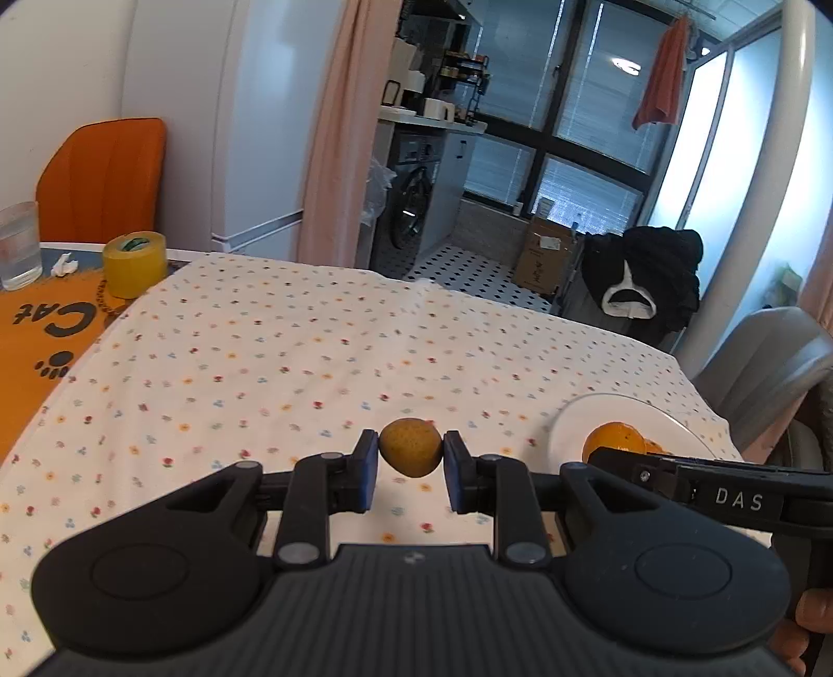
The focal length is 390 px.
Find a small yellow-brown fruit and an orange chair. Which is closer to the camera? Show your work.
Small yellow-brown fruit: at (410, 452), depth ≈ 13.9 cm
Orange chair: at (99, 177), depth ≈ 68.7 cm
Comparison: 13.9 < 68.7
Closer: small yellow-brown fruit
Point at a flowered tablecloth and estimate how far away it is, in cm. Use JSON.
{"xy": [292, 354], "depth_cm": 32.2}
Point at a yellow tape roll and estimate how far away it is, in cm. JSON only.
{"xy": [134, 263], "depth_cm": 32.4}
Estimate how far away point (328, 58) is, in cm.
83.4
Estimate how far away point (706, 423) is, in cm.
36.6
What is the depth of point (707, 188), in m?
1.268
